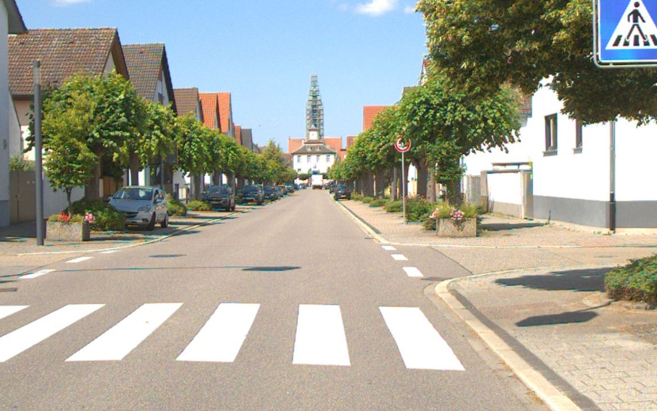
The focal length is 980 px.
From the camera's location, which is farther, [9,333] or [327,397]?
[9,333]

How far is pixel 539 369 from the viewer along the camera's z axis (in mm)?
8397

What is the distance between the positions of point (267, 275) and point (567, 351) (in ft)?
26.6

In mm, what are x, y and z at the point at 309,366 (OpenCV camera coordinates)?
(-163, 1320, 8479)

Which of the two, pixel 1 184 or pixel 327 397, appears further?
pixel 1 184

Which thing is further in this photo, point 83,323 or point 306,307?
point 306,307

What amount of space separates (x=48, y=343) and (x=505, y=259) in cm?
1168

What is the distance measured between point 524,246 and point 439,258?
4272mm

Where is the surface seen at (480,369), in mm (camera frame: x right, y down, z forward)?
(1320, 1353, 8512)

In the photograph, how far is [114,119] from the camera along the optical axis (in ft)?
99.6

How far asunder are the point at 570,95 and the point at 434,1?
211 centimetres

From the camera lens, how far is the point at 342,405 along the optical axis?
707 centimetres

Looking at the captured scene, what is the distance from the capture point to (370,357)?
8911mm

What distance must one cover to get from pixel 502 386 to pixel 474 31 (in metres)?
5.84

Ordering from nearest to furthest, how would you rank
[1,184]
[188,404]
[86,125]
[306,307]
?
[188,404]
[306,307]
[86,125]
[1,184]

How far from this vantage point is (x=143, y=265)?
61.9ft

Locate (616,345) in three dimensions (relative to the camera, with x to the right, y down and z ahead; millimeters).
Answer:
(2677, 1237, 9125)

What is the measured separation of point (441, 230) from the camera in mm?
27614

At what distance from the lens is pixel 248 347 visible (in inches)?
366

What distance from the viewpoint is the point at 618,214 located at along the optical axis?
2571 centimetres

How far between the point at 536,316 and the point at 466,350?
2.22 m

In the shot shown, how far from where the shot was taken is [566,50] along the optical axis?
10697 mm

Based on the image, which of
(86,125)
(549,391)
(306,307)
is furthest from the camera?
(86,125)
